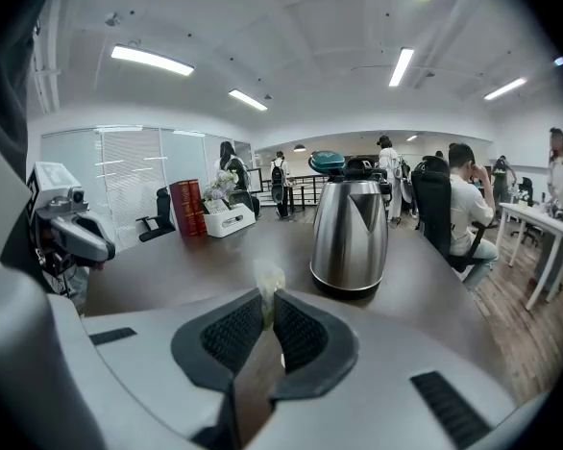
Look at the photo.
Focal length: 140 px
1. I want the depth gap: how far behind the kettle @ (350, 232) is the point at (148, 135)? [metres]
I'd say 1.61 m.
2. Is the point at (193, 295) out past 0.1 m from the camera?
yes
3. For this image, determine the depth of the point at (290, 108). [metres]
3.56 m from the camera.
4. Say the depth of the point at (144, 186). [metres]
The camera is 1.95 m from the point at (144, 186).
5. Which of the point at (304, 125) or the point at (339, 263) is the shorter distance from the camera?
The point at (339, 263) is nearer.
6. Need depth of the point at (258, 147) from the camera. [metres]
Around 4.47 m.
